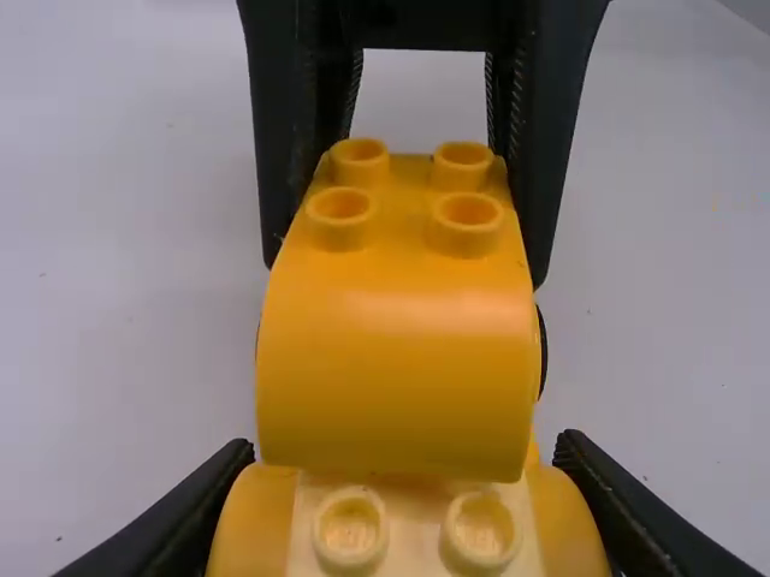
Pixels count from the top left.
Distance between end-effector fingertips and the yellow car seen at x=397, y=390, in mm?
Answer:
44 millimetres.
